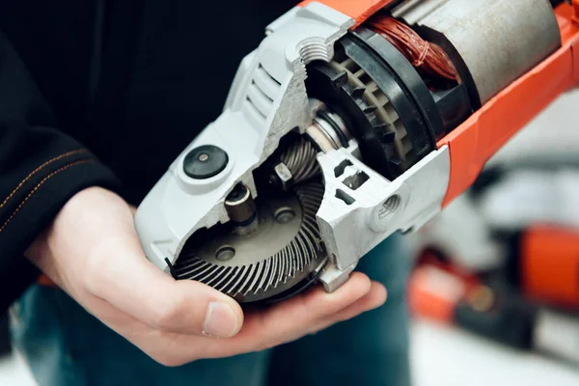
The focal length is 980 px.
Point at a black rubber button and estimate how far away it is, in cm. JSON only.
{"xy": [205, 162], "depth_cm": 42.1}
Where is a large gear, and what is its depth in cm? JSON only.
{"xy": [260, 249], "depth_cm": 42.6}
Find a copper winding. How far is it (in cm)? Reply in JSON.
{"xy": [414, 46], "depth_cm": 42.8}
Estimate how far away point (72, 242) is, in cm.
42.4
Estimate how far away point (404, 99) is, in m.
0.414
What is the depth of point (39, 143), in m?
0.432
